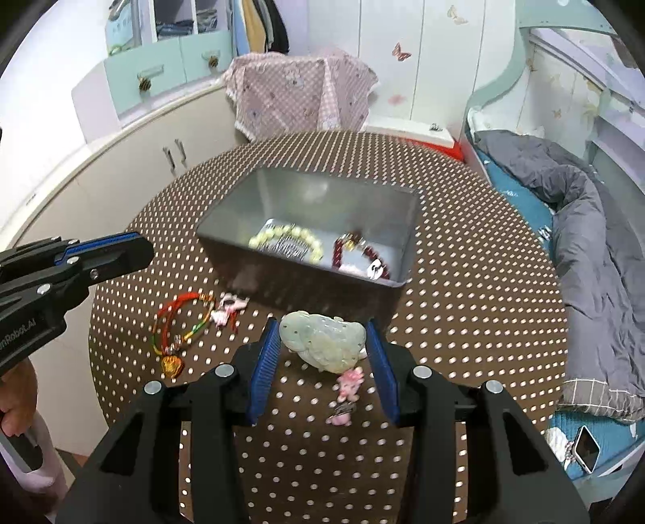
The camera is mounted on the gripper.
1. Taking 30 cm as the threshold, is the surface at 248,186 beyond it from the camera? Yes or no?
No
2. Taking 50 cm as the threshold, is the surface at 504,233 beyond it from the camera? Yes or no?
No
3. Taking 240 cm as the threshold, is the surface at 412,105 beyond it from the camera? Yes or no?
No
4. Taking 30 cm as the threshold, is the surface at 182,70 beyond it from the camera? Yes or no?
Yes
5. Taking 78 cm as the threshold, is the surface at 344,148 beyond it from the camera? Yes or no?
No
6. Taking 67 cm as the threshold, is the surface at 447,193 beyond it from the camera? Yes or no?
No
7. How far off is the surface at 176,131 from whoever took this picture, in centimeters?
About 71.0 cm from the camera.
